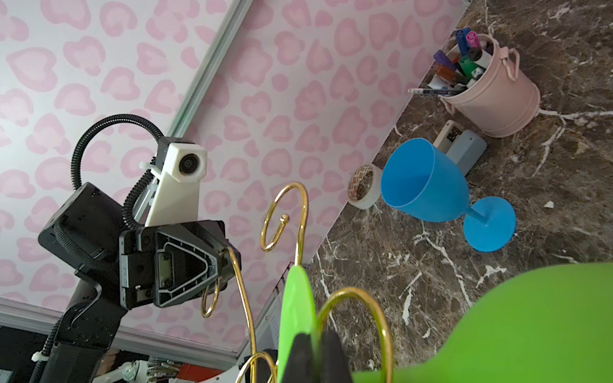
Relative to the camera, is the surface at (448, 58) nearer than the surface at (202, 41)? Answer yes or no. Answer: yes
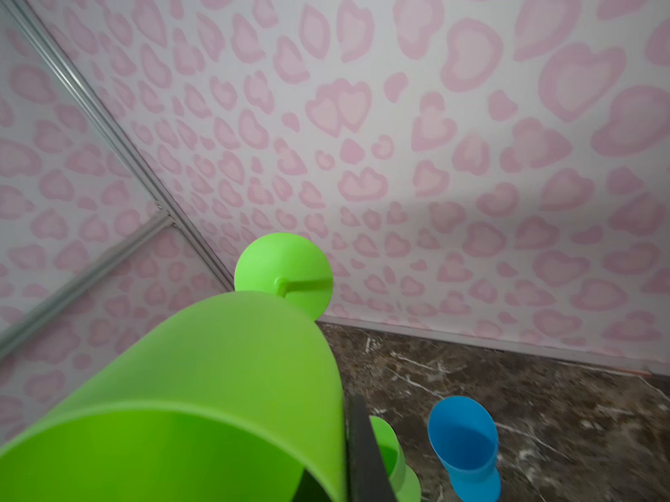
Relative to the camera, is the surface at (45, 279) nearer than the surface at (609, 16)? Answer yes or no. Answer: no
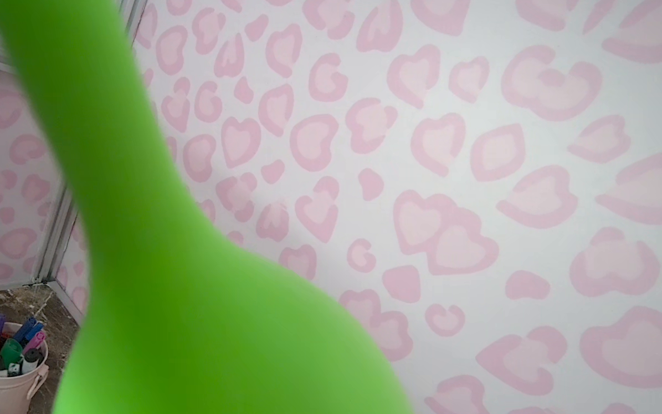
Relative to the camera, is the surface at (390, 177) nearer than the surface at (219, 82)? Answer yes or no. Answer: yes
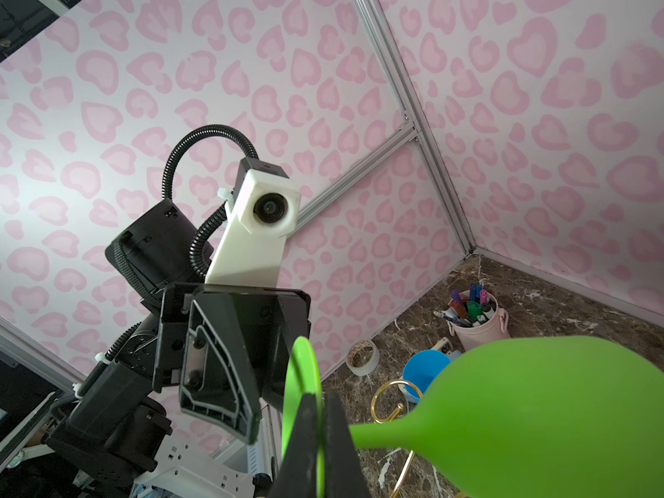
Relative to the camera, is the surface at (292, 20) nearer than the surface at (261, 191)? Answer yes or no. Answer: no
